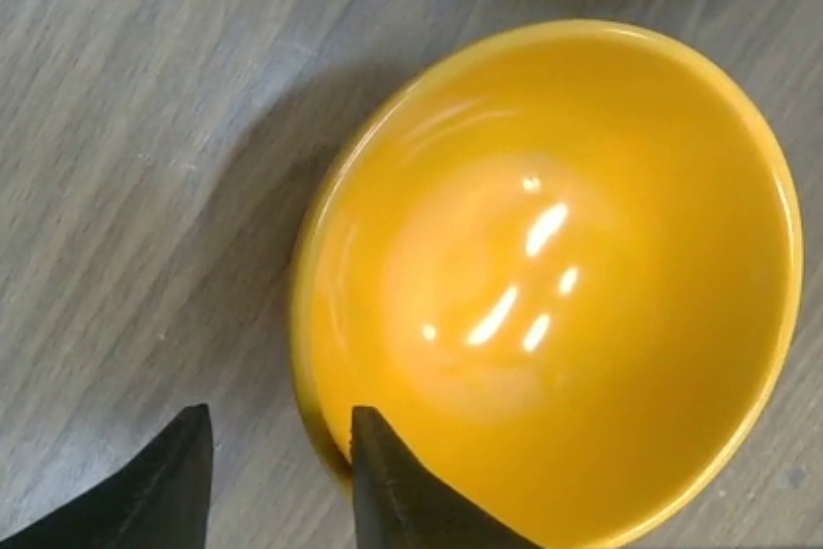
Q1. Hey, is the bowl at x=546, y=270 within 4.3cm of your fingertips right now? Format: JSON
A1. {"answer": false}

